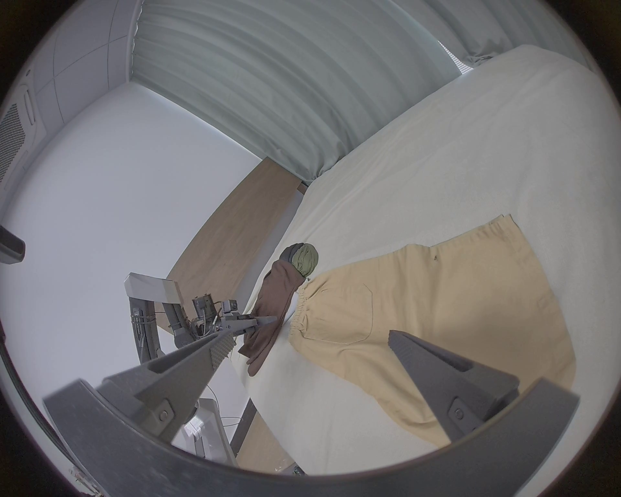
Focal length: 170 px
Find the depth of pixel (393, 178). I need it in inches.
18.5 in
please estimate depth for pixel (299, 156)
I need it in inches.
51.1 in
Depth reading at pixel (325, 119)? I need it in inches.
38.3 in
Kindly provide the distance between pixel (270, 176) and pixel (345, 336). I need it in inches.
53.4 in
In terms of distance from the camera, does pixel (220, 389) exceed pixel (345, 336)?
yes
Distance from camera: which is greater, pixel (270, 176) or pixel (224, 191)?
pixel (270, 176)
